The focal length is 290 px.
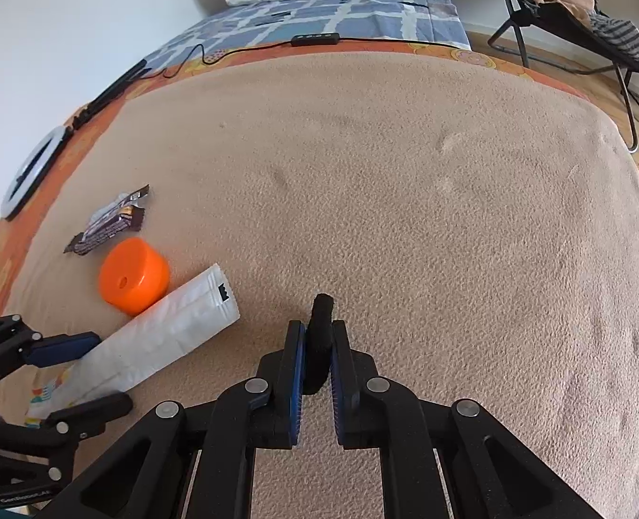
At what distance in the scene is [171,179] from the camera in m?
0.206

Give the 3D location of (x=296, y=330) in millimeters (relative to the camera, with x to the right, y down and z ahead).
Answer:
(-9, 26, 105)

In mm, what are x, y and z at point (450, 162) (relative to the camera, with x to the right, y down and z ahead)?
(85, -62, 167)

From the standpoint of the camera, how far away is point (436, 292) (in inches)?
5.17

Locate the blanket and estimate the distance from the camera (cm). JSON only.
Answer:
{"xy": [417, 200], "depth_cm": 15.8}

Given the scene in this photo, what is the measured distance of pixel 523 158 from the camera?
161 mm

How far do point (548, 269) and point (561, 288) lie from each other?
0.044 ft

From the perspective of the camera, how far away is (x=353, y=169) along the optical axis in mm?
175

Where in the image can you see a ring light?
(31, 171)

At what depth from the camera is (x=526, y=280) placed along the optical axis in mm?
125

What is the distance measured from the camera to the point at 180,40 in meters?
0.640

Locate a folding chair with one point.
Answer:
(551, 17)

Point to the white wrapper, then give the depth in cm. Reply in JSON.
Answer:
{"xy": [165, 332], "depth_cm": 13.2}

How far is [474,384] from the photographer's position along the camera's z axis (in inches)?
4.25

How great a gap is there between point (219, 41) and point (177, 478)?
2.424 ft

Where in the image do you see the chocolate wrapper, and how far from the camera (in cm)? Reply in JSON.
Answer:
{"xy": [107, 223], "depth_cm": 17.9}

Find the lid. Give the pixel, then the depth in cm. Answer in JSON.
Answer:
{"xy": [132, 275], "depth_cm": 14.0}

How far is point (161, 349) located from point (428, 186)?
0.572 ft

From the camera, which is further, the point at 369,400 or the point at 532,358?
the point at 532,358

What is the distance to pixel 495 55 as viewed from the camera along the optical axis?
82.4cm

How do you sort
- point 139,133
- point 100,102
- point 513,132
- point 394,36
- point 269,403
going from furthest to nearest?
1. point 100,102
2. point 394,36
3. point 139,133
4. point 513,132
5. point 269,403

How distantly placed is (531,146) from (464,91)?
0.077 metres

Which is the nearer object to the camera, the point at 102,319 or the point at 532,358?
the point at 532,358
